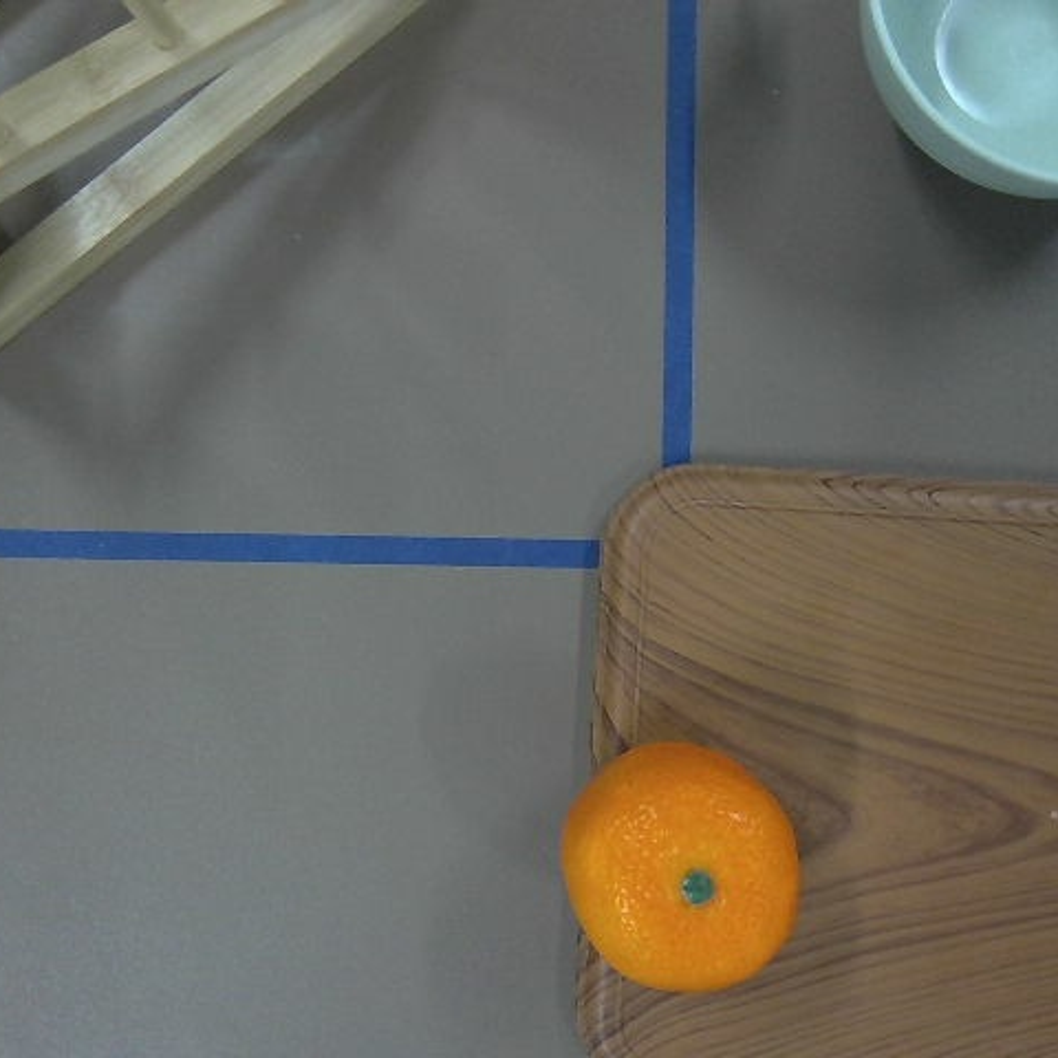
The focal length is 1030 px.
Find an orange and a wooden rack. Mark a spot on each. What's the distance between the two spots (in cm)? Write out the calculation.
Orange: at (684, 865), depth ≈ 28.8 cm
Wooden rack: at (34, 155), depth ≈ 28.9 cm
Difference in the image plane ≈ 27.1 cm
Depth difference = 28.9 − 28.8 = 0.1 cm
Straight-line distance = √(difference in the image plane² + depth difference²) = √(27.1² + 0.1²) = 27.1 cm
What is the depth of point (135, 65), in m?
0.294
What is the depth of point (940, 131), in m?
0.299
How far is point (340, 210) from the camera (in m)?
0.361
